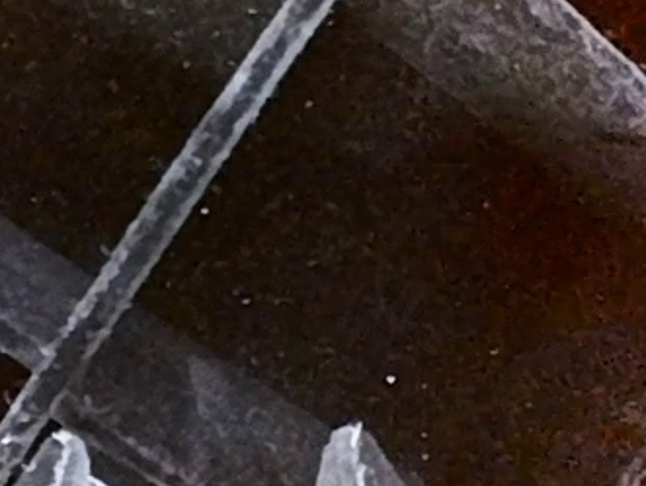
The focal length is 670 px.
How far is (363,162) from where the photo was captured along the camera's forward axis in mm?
138

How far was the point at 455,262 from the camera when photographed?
144 millimetres

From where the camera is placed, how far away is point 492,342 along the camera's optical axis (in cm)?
14.6

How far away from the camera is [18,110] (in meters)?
0.12

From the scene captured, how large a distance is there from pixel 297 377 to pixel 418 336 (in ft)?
0.09

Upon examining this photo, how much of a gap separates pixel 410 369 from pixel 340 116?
0.06 meters

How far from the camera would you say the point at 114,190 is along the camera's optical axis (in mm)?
126

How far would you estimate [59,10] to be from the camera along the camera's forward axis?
0.393 feet

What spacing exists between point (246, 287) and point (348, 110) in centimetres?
4.2

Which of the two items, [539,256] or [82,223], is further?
[539,256]

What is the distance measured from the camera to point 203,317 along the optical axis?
13.4 cm

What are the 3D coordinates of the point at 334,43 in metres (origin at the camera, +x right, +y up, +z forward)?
(0.003, 0.041, 0.134)

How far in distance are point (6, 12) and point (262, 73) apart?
75 millimetres

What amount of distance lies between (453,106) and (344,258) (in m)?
0.04

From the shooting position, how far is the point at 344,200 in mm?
138

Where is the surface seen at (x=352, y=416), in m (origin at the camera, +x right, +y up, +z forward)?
(0.007, -0.038, 0.143)

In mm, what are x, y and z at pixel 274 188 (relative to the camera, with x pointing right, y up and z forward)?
(-10, 11, 134)

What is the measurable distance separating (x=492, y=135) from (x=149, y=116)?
73mm

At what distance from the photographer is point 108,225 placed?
12.7cm
